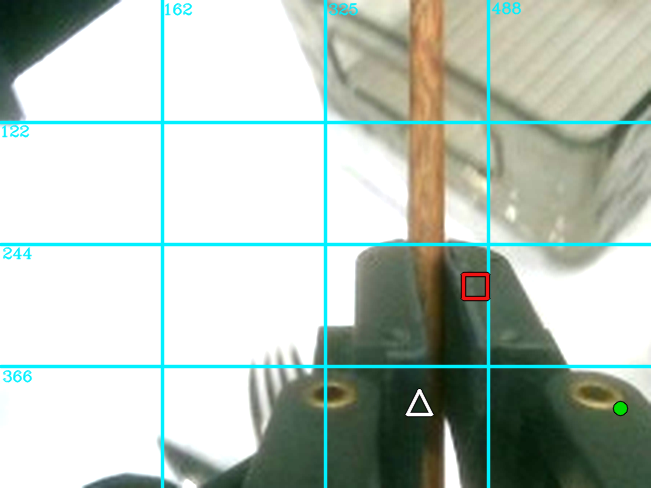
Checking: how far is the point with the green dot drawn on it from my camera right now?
6.1 cm

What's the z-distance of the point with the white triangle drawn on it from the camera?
7.0 cm

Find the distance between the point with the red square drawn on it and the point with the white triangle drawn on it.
1.9 cm

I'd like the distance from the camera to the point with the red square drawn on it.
8.1 cm

